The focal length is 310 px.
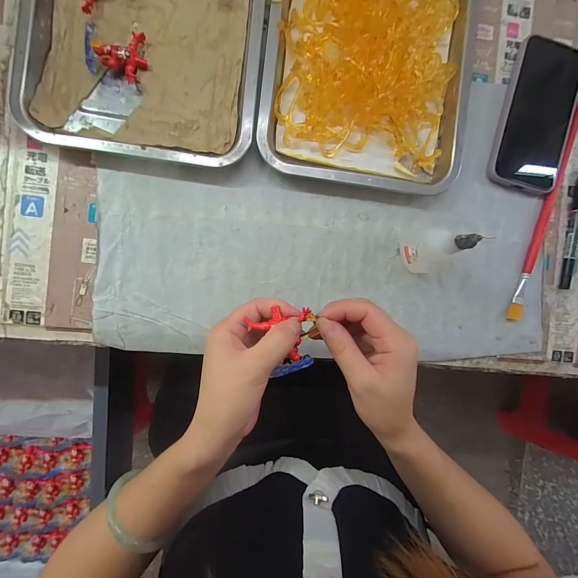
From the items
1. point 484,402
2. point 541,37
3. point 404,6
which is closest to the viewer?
point 404,6

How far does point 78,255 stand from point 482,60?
18.96 inches

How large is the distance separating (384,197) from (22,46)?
1.195ft

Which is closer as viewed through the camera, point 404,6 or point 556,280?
point 404,6

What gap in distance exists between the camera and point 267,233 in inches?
12.46

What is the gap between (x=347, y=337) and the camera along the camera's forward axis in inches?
8.69

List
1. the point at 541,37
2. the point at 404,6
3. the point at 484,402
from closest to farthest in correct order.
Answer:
the point at 404,6 → the point at 541,37 → the point at 484,402

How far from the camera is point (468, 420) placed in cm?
123.5

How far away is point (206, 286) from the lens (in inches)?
12.25

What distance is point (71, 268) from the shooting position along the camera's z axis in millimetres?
295

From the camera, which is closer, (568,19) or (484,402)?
(568,19)

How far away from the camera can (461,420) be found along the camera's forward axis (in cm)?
124.4

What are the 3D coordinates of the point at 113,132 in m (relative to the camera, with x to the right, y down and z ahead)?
(-0.171, -0.153, 0.300)

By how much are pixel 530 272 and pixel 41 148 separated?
0.52 meters

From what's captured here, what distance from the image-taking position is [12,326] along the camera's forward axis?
291 millimetres

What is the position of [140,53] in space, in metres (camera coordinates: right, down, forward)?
(-0.145, -0.229, 0.299)

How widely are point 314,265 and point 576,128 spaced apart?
13.35 inches

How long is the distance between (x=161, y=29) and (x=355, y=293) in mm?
329

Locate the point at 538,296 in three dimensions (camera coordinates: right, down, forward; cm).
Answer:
(28.6, 0.9, 35.0)

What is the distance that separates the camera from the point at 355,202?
12.92 inches

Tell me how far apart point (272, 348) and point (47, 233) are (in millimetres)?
256

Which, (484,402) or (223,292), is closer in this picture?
(223,292)

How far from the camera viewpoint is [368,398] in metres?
0.21
